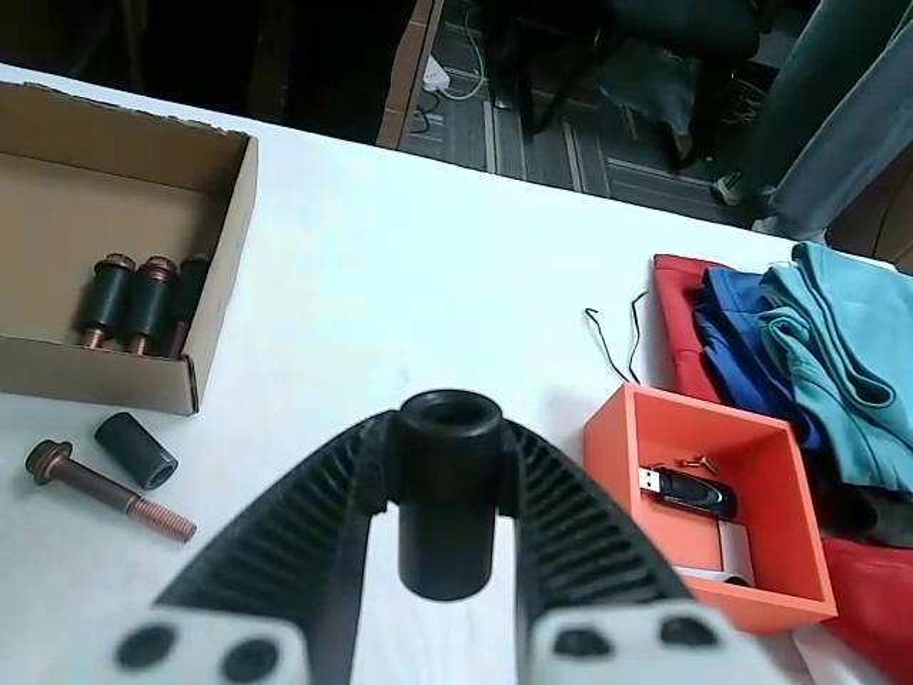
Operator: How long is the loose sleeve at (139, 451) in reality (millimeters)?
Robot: I make the loose sleeve at (139, 451) about 37 millimeters.
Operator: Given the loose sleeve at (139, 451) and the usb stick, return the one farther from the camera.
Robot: That's the usb stick.
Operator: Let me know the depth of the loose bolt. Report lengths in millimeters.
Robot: Estimated at 274 millimeters.
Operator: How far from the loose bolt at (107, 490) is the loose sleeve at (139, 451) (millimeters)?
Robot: roughly 19 millimeters
